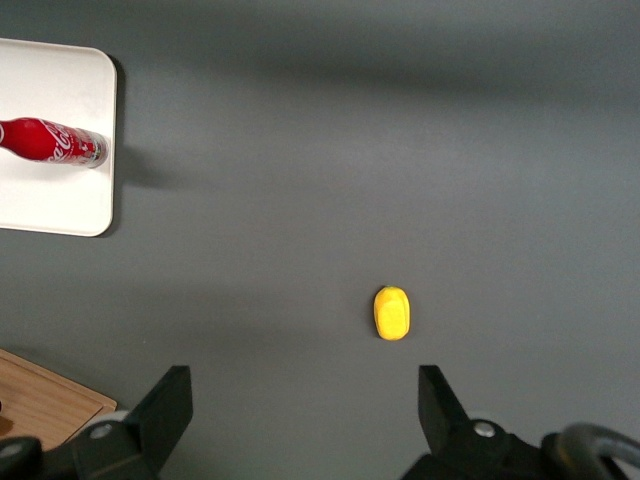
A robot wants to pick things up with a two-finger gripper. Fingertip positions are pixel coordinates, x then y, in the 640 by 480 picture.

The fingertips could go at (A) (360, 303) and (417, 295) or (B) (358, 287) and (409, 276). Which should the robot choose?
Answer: A

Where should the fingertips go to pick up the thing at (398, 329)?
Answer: [[366, 312], [413, 306]]

